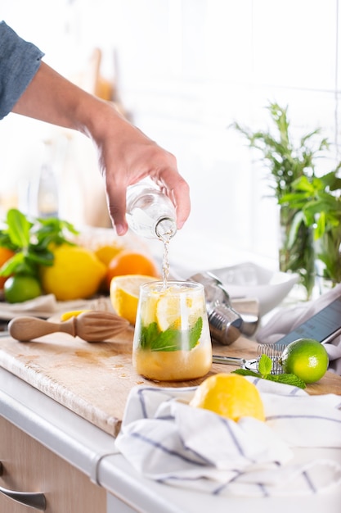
How broad is the drinking glass? [centimeters]
=> 8 centimetres
Is the white ceramic bowl farther from the camera than the green mint sprig located at x=270, y=376, or is it the other way around?
=> the white ceramic bowl
i need the depth for the wooden handle utensil
[centimeters]
=> 155 centimetres
Can you tell me which is farther away, the glass bottle in background located at x=47, y=186 or the whole lemon located at x=229, y=397?
=> the glass bottle in background
